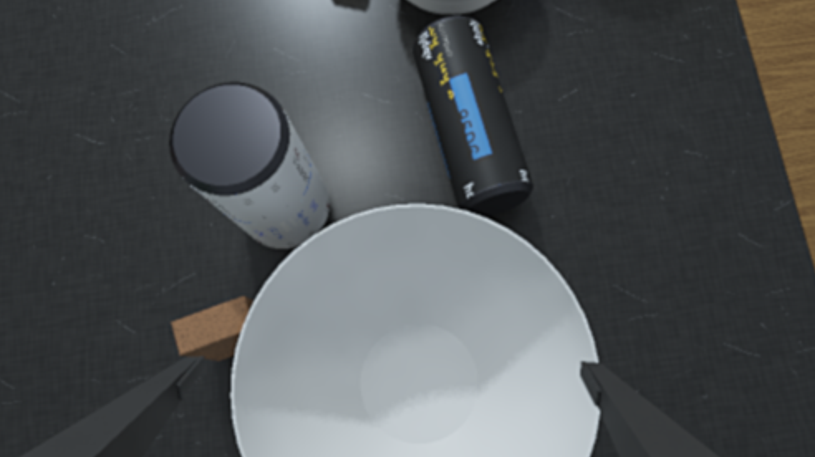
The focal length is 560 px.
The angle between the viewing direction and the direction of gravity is 17 deg.
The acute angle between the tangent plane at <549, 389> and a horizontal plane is 57 deg.
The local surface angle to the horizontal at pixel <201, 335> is 1 deg.
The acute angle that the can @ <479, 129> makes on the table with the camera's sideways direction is 75 deg.
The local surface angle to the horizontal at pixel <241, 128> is 0 deg.
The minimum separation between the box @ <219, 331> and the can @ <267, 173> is 4.4 cm.
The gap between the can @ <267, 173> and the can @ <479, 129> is 8.7 cm.
